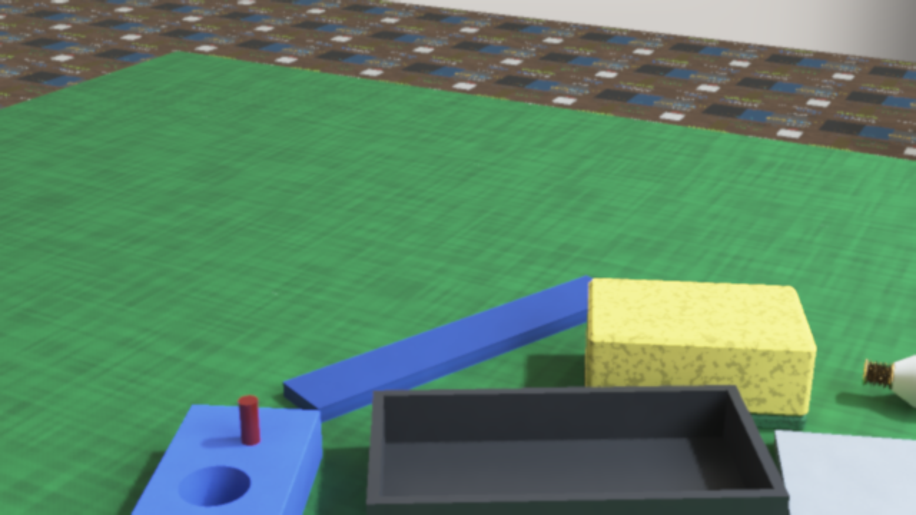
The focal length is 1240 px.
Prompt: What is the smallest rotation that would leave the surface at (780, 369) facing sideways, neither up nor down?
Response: 0°

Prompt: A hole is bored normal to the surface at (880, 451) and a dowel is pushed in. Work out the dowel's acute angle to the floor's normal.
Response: 0°

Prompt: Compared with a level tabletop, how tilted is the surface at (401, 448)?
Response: 3°

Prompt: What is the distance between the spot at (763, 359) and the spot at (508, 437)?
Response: 11 centimetres

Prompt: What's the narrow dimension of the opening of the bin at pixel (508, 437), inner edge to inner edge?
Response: 7 centimetres

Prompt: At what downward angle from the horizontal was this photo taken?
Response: 24°

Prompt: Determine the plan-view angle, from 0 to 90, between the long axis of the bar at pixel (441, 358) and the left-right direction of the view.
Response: 38°

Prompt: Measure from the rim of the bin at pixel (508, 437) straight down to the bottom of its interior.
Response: 2 centimetres

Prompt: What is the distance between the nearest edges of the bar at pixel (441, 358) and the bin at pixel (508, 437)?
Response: 3 centimetres

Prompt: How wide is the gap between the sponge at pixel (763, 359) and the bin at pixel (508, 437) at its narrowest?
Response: 1 centimetre

